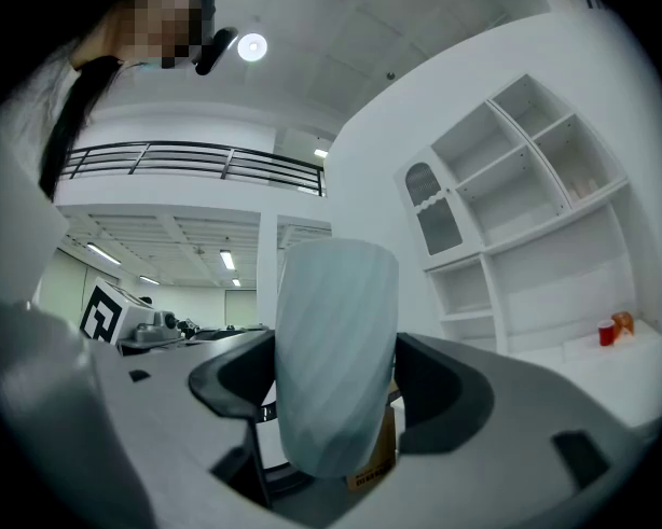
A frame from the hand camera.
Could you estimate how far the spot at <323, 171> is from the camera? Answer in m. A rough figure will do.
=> 2.70 meters
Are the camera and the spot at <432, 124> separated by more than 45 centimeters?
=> Yes
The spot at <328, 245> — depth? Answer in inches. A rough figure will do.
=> 3 inches
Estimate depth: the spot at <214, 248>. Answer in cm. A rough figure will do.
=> 309 centimeters
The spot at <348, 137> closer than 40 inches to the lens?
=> No
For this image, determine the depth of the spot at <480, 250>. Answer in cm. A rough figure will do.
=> 52 centimeters
